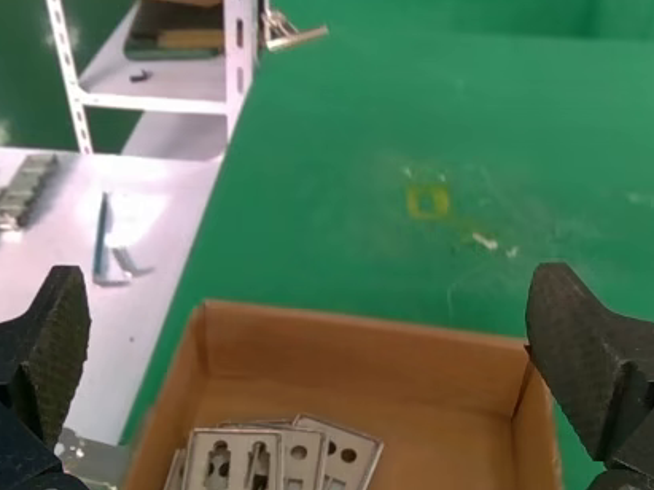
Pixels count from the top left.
The spot at (387, 191): how much farther than the box at (441, 400) in cm? A rough figure will do. around 15 centimeters
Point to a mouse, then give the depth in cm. not in this picture
What distance is the spot at (304, 226) from the camera at in cm? A rough figure will do. around 50 centimeters
